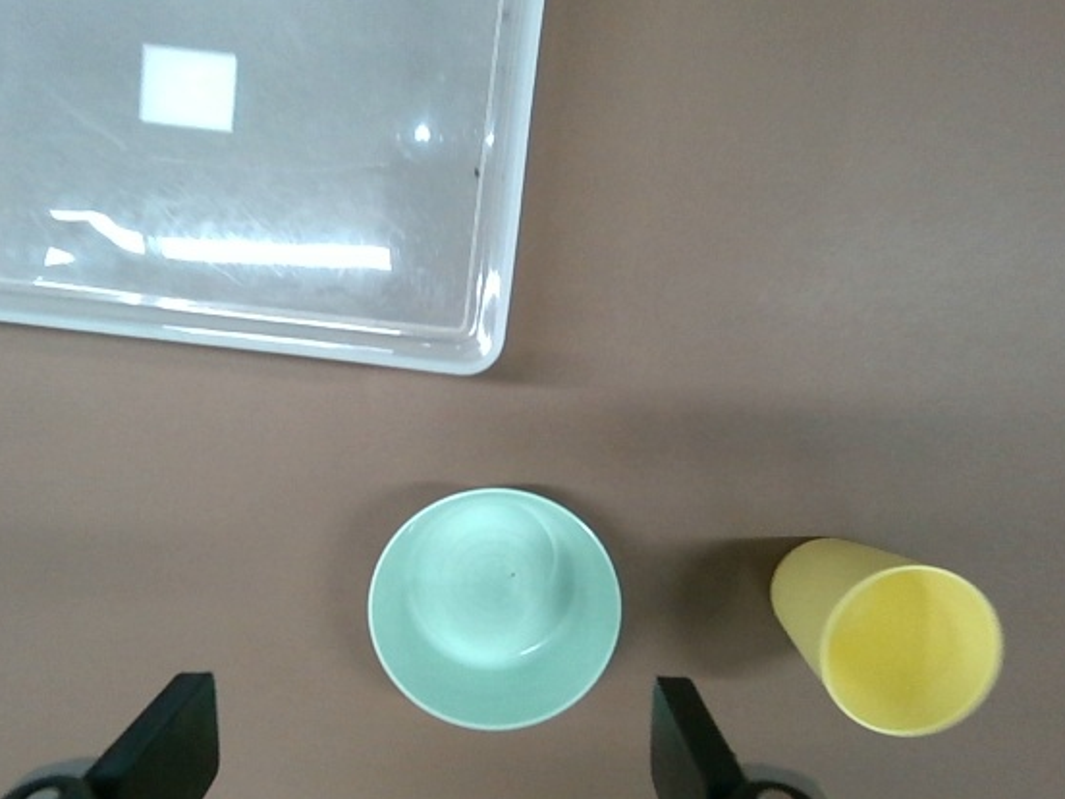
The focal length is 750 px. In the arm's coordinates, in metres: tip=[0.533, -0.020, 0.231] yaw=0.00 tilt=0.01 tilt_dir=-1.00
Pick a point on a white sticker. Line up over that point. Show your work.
White sticker: pixel (188, 83)
Going straight down, the gripper lands at: (459, 517)
Offset right in the image ≈ -0.127 m
Offset up in the image ≈ 0.217 m
Image right, in the arm's axes = (cos(yaw), sin(yaw)) = (cos(0.00), sin(0.00)) = (1.000, 0.000)
Image up, in the arm's axes = (-sin(yaw), cos(yaw)) = (0.000, 1.000)
Move = offset right × image right + offset up × image up = -0.127 × (1.000, 0.000) + 0.217 × (0.000, 1.000) = (-0.127, 0.217) m
New position = tip + move = (0.533, -0.020) + (-0.127, 0.217) = (0.406, 0.197) m
Distance to move = √((-0.127)² + 0.217²) = 0.251 m
Lined up before the move (within 0.02 m)? 0.251 ≥ 0.02, so no
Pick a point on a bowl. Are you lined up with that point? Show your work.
Bowl: pixel (492, 606)
Going straight down, the gripper lands at: (459, 517)
Offset right in the image ≈ 0.017 m
Offset up in the image ≈ -0.050 m
Image right, in the arm's axes = (cos(yaw), sin(yaw)) = (cos(0.00), sin(0.00)) = (1.000, 0.000)
Image up, in the arm's axes = (-sin(yaw), cos(yaw)) = (0.000, 1.000)
Move = offset right × image right + offset up × image up = 0.017 × (1.000, 0.000) + (-0.050) × (0.000, 1.000) = (0.017, -0.050) m
New position = tip + move = (0.533, -0.020) + (0.017, -0.050) = (0.550, -0.070) m
Distance to move = √(0.017² + (-0.050)²) = 0.053 m
Lined up (within 0.02 m)? 0.053 ≥ 0.02, so no
